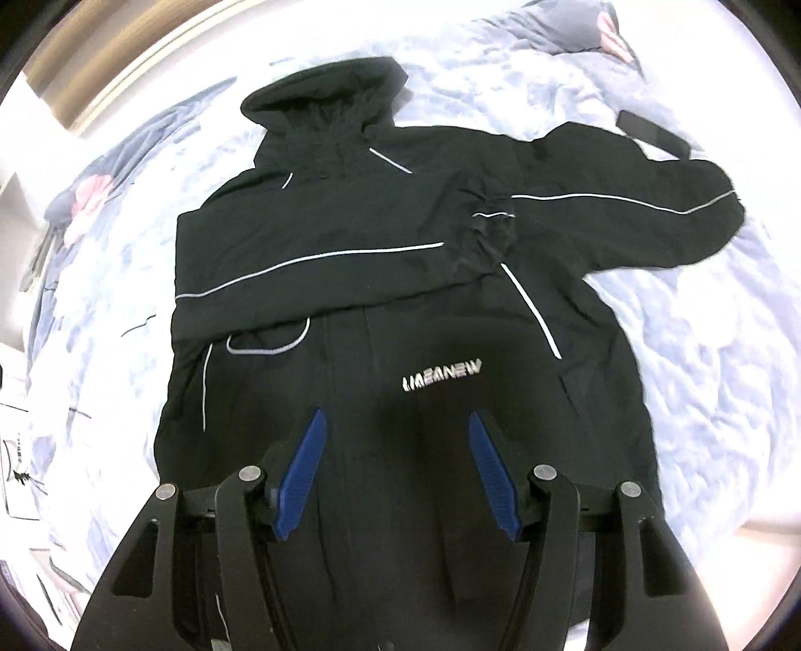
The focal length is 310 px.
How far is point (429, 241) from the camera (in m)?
0.32
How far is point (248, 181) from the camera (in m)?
0.39
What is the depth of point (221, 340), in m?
0.32
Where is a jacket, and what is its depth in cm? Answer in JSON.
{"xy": [385, 276], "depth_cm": 31.7}
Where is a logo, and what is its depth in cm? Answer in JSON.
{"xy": [463, 369], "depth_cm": 27.5}
